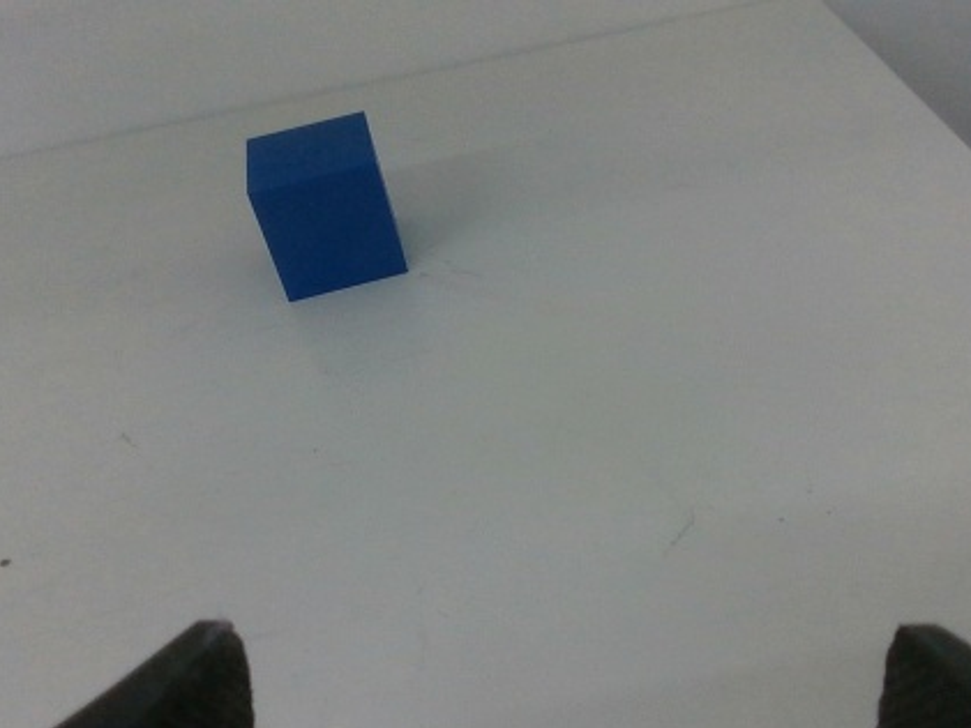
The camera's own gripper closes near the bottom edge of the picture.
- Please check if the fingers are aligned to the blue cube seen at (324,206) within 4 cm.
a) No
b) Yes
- a) No
